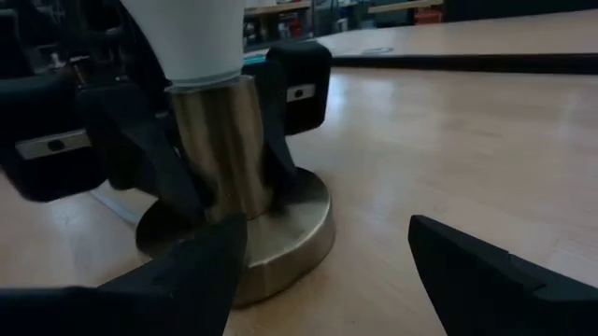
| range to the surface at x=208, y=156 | 127 millimeters |
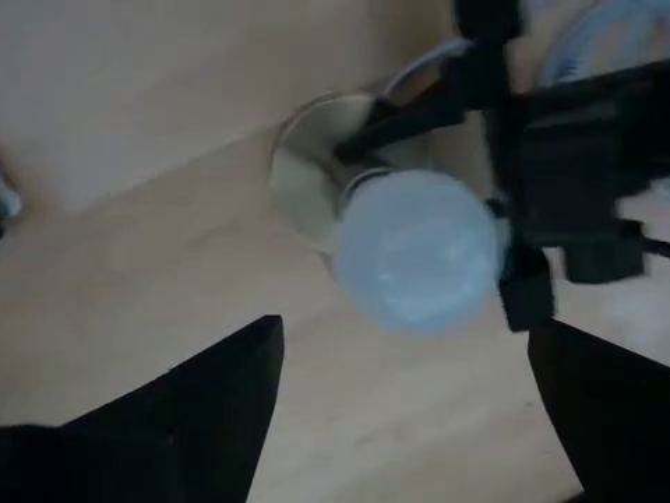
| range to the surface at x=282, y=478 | 383 millimeters |
